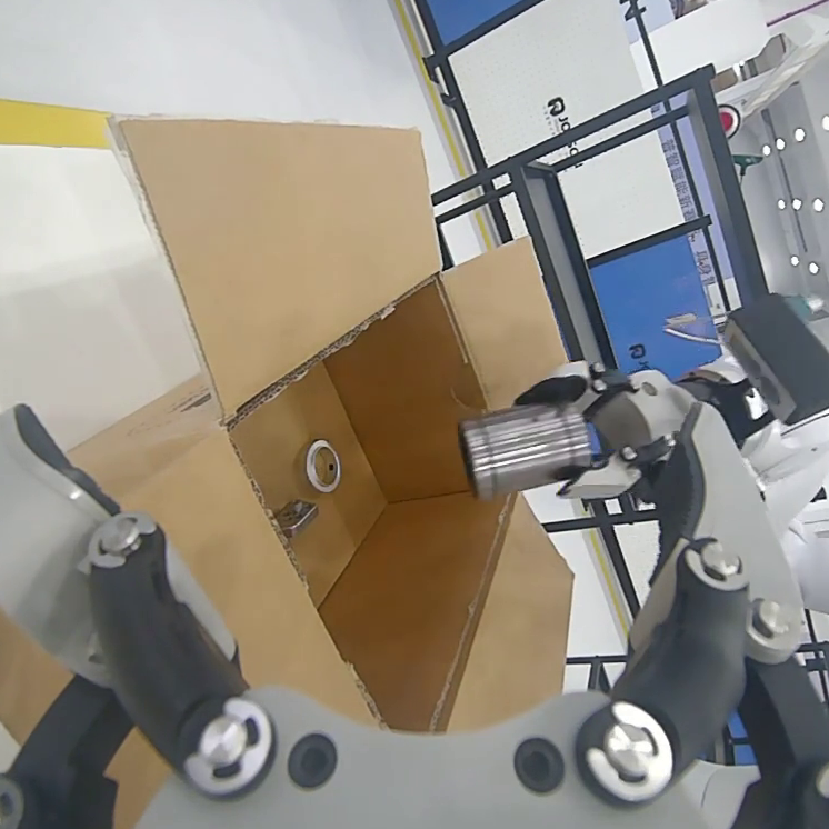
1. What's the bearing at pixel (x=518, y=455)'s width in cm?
5.0
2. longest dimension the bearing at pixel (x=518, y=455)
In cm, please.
8.2
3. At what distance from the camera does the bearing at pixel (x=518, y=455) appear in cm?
32.1
